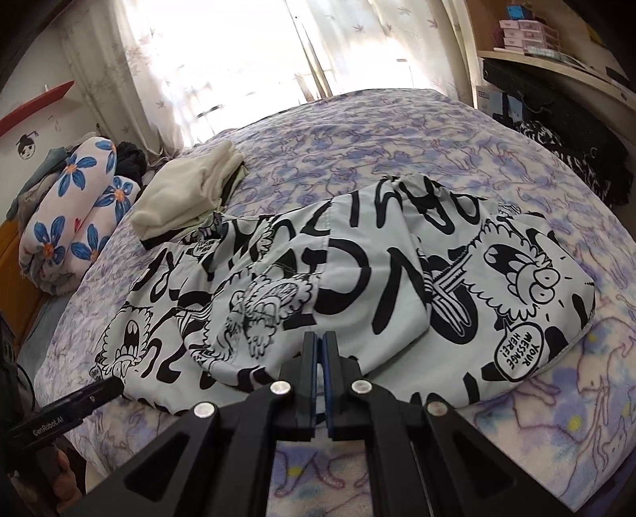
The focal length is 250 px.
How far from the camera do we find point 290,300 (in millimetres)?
178

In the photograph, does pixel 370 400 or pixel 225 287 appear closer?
pixel 370 400

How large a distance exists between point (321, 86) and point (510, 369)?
143.3 cm

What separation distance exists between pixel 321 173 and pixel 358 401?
47.4 centimetres

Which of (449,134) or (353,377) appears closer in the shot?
(353,377)

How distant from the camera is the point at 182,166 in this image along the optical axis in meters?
0.594

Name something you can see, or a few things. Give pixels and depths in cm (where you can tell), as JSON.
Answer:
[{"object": "large white garment", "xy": [358, 259], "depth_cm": 23.0}, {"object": "purple-flowered bed cover", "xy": [398, 131], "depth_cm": 55.5}, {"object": "rolled blue-flowered quilt", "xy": [73, 215]}]

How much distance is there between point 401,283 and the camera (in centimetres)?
20.9

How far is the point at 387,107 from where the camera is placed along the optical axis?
2.361ft

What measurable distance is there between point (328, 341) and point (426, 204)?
25.5 centimetres

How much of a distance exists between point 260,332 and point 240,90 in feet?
4.833

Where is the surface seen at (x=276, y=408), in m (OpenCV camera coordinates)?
(-0.014, 0.048, 0.068)

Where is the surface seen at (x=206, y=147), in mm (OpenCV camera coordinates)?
(-579, -588, 1099)

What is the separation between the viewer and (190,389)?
0.654 ft

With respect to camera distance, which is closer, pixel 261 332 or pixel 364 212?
pixel 261 332

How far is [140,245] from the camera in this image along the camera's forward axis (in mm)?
567

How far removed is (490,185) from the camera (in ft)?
1.069

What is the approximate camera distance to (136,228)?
496mm
